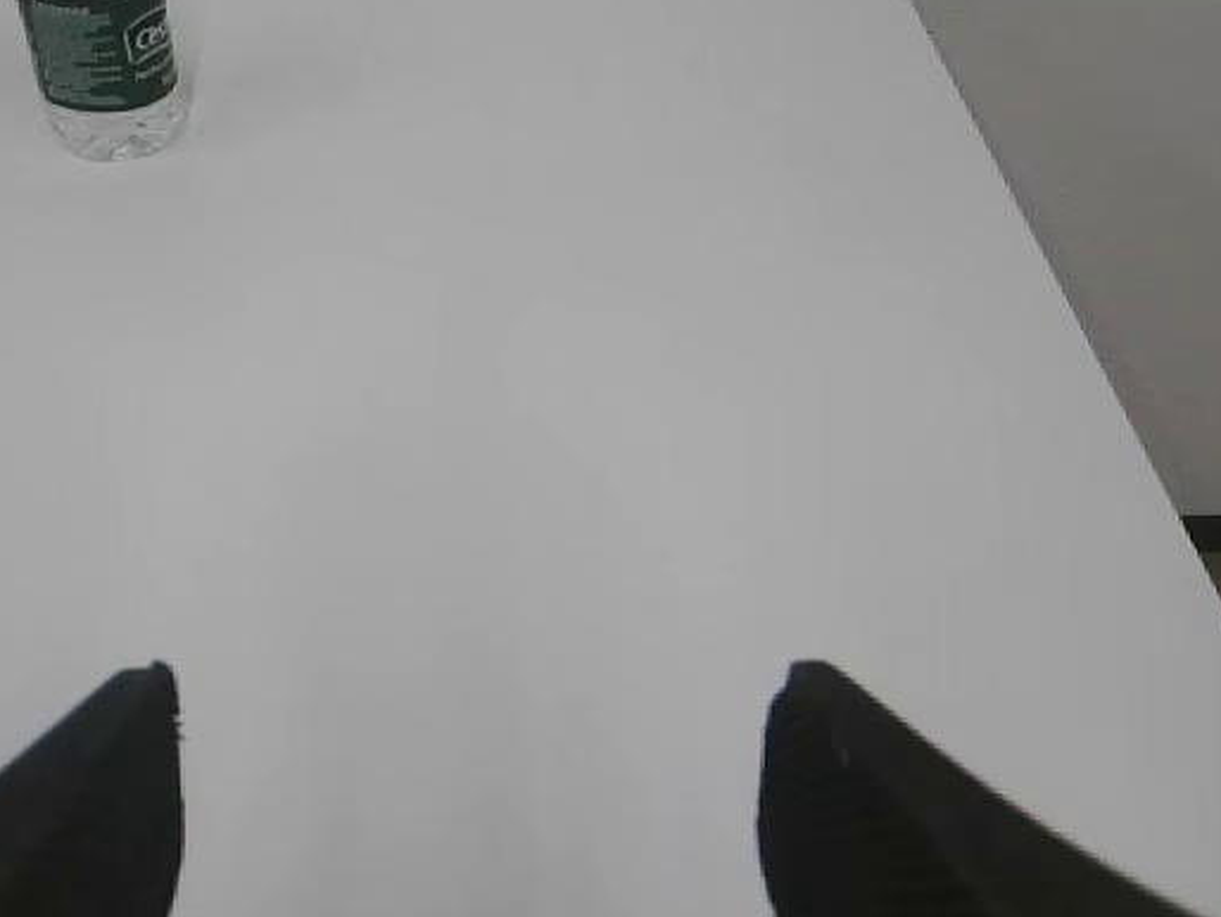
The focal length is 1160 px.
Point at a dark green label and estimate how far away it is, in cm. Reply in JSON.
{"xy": [103, 55], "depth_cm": 49.2}
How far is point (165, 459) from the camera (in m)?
0.416
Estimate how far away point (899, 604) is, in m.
0.388
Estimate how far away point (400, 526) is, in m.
0.400
